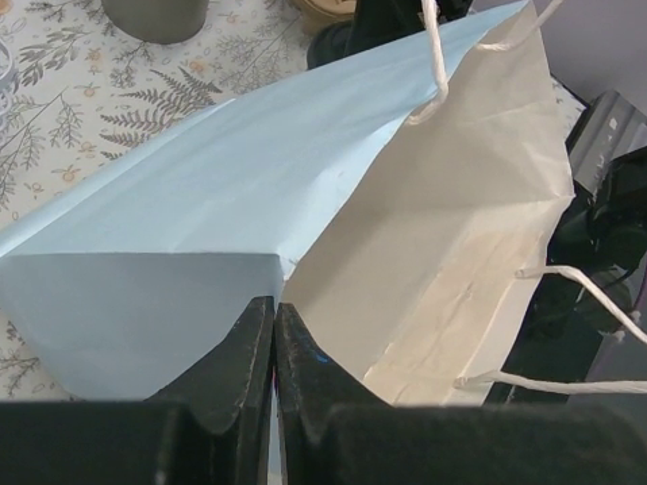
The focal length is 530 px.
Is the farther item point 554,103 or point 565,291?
point 565,291

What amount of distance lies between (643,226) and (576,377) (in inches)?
6.56

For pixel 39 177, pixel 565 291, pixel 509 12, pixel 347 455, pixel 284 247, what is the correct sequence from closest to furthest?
pixel 347 455 → pixel 284 247 → pixel 509 12 → pixel 39 177 → pixel 565 291

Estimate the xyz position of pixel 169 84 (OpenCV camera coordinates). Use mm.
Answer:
(-147, -151, 497)

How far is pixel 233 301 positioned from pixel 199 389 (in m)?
0.076

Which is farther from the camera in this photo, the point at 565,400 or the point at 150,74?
the point at 565,400

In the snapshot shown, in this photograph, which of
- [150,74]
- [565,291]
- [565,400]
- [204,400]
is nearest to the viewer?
[204,400]

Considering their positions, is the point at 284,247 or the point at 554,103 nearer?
the point at 284,247

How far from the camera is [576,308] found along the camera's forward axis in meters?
0.581

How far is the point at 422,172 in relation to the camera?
327 mm

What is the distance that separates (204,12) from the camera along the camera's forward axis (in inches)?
20.51

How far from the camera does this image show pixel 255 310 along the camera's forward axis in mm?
130

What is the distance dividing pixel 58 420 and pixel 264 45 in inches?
22.56

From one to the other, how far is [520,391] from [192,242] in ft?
1.453

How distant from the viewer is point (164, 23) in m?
0.491

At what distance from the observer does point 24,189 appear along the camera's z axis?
1.340 feet

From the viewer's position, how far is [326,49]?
44.8cm

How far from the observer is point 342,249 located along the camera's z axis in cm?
34.0

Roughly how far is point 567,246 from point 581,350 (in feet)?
0.366

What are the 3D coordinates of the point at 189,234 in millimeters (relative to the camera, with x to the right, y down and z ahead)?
(-42, -3, 165)

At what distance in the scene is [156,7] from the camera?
18.55 inches

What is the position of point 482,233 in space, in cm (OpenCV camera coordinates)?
(9.4, -0.6, 32.2)

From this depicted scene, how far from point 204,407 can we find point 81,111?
449 mm
